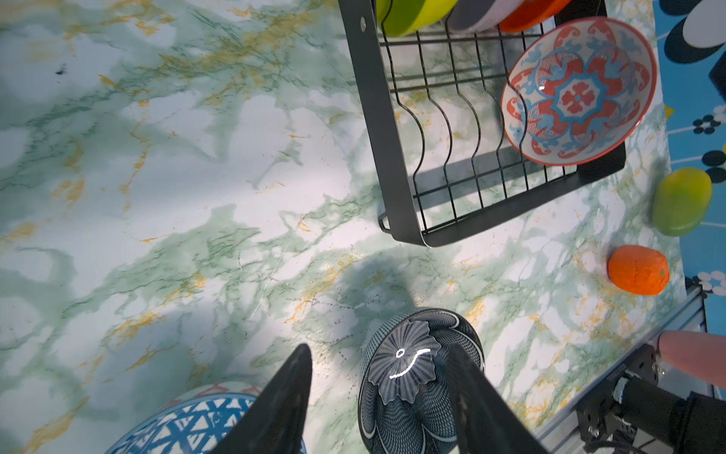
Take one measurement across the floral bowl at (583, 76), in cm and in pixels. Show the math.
True span ~ 11.8 cm
Opposite edges: (532, 45), (625, 138)
Span in the image = sqrt((625 - 532)**2 + (138 - 45)**2) = 132 px
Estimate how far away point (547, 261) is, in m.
0.342
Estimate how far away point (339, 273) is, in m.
0.233
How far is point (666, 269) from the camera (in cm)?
35.9
